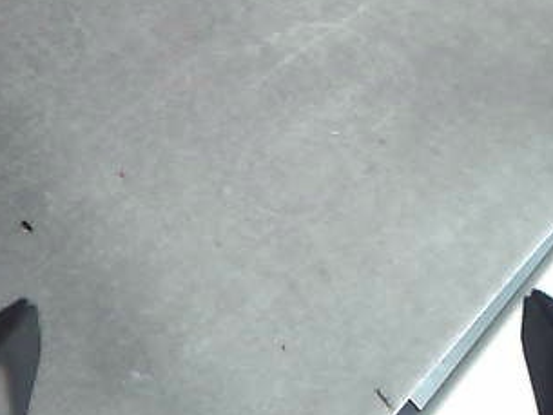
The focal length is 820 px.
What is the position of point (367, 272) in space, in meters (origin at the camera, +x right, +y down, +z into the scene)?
(0.040, 0.028, 0.364)

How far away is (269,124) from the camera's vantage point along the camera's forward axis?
0.375 meters

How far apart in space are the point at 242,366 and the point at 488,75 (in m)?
0.202

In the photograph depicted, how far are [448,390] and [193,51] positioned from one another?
0.187 metres

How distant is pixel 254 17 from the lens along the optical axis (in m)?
0.394

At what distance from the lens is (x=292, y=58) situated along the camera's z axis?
39.2cm

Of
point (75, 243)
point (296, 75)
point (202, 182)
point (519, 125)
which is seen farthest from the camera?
point (519, 125)

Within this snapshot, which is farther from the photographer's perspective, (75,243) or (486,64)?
(486,64)

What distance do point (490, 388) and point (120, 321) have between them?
0.527ft

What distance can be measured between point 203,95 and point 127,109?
36 mm

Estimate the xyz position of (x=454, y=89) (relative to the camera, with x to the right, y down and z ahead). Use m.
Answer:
(0.090, -0.060, 0.414)

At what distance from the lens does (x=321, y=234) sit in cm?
36.4

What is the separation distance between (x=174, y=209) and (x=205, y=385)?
0.236 ft

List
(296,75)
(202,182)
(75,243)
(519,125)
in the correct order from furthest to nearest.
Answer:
(519,125) → (296,75) → (202,182) → (75,243)

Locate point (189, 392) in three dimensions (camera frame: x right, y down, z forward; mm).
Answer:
(-33, 70, 325)

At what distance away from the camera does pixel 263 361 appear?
0.337 meters

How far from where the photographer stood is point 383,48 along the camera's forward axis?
0.410m

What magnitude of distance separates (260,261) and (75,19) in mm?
137

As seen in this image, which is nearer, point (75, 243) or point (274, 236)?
point (75, 243)

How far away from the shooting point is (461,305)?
37.3cm

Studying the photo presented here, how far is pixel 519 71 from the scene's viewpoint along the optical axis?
0.432 metres

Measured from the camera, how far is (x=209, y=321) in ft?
1.103

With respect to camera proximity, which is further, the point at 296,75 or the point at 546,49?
the point at 546,49
